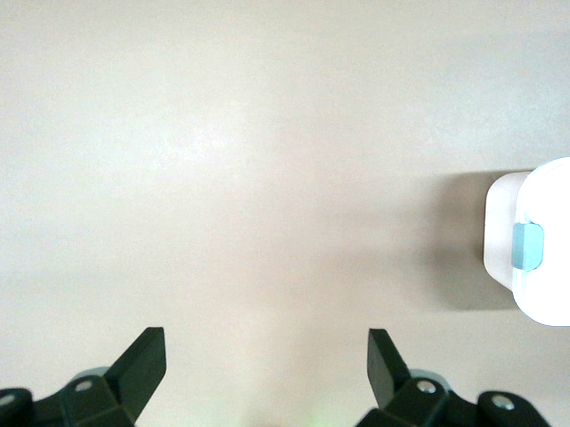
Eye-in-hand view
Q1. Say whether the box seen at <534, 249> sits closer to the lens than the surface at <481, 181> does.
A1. Yes

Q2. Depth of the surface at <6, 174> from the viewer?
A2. It's 627 mm away.

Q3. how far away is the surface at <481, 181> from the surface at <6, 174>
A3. Around 861 mm.

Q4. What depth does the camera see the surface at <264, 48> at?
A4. Close to 591 mm.

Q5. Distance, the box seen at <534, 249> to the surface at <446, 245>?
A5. That's roughly 169 mm.

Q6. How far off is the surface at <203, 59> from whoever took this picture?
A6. About 595 mm from the camera.

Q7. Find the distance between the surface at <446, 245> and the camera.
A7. 630 mm or so.

